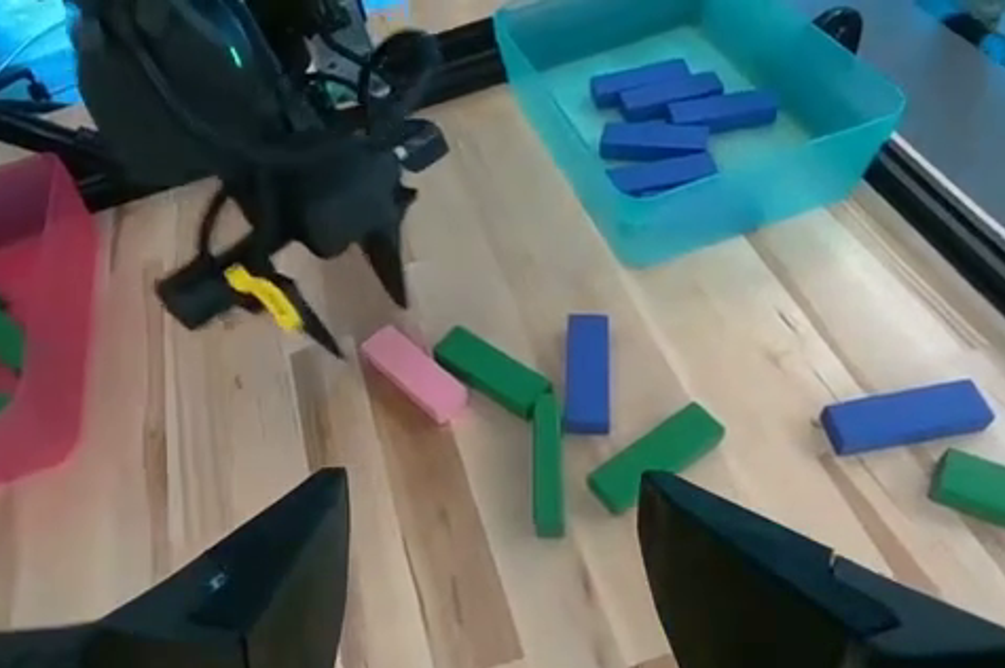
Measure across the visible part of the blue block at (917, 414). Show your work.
Real span ≈ 7.9 cm
Edges: (825, 431), (983, 403)
Apparent span = √((983 − 825)² + (431 − 403)²) = 160 px
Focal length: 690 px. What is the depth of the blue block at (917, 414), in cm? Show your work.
Depth = focal length × real span / apparent span = 690 × 7.9 / 160 = 34.1 cm
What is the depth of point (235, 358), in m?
0.466
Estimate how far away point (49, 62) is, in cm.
243.0
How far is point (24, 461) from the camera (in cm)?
42.7
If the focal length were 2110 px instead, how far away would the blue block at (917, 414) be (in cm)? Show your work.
Depth = focal length × real span / apparent span = 2110 × 7.9 / 160 = 104.2 cm
